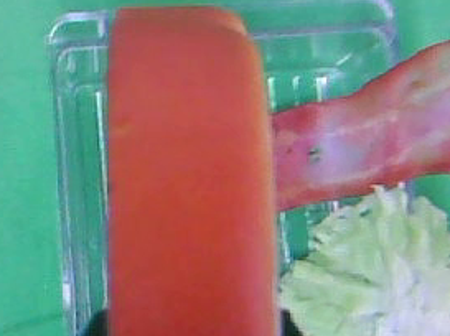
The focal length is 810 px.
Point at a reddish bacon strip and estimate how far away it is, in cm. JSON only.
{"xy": [427, 117], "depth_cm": 28.9}
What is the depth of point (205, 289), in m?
0.081
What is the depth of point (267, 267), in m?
0.083
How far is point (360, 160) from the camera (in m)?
0.333
